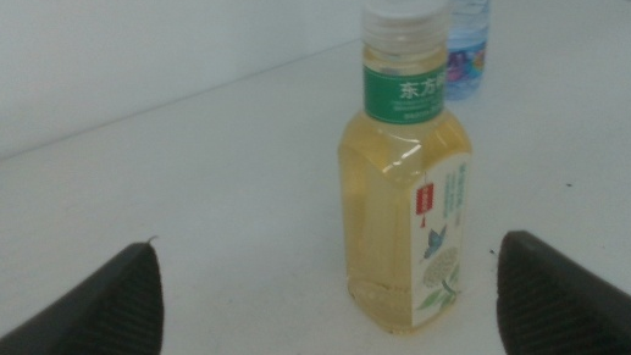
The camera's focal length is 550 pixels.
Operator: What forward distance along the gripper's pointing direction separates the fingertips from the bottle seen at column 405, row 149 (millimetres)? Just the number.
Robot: 139
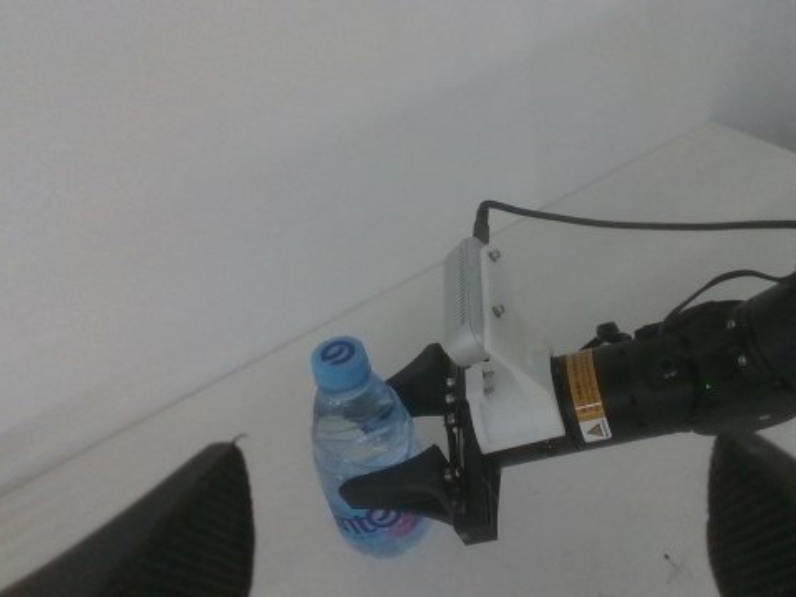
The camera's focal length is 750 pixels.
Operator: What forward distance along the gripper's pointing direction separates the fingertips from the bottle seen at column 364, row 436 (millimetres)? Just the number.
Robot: 277
